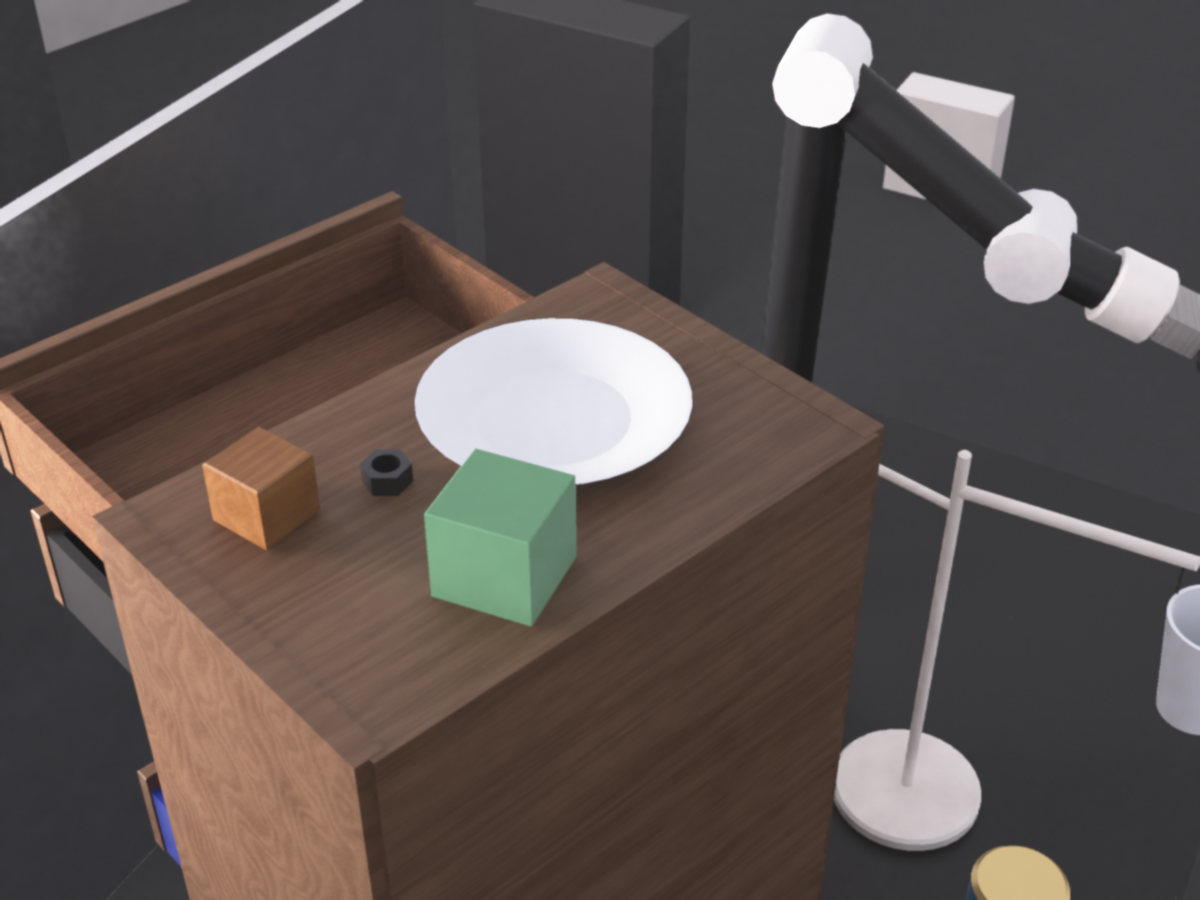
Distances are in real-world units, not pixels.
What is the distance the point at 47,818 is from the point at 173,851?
1.729ft

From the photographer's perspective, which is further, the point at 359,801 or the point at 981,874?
the point at 981,874

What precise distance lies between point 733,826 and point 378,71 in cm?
103.6

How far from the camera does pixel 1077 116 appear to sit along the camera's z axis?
4051mm

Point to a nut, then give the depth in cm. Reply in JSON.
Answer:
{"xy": [386, 472], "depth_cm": 96.0}

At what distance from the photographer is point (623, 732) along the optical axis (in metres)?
0.942

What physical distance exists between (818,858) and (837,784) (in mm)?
224

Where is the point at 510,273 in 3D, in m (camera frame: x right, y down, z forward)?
(-0.179, -0.352, 3.301)

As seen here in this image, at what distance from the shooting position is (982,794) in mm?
1463

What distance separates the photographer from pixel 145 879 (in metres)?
1.392

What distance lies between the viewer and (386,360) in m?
1.222

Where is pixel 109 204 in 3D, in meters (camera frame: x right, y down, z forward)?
(-0.447, -0.224, 1.508)

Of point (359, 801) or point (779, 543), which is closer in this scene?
point (359, 801)

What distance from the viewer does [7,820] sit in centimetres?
165.1

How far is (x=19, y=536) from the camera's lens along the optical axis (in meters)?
1.538

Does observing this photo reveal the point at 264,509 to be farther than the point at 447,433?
No

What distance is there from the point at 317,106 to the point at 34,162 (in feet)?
4.427

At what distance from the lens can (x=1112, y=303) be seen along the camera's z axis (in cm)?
136.7
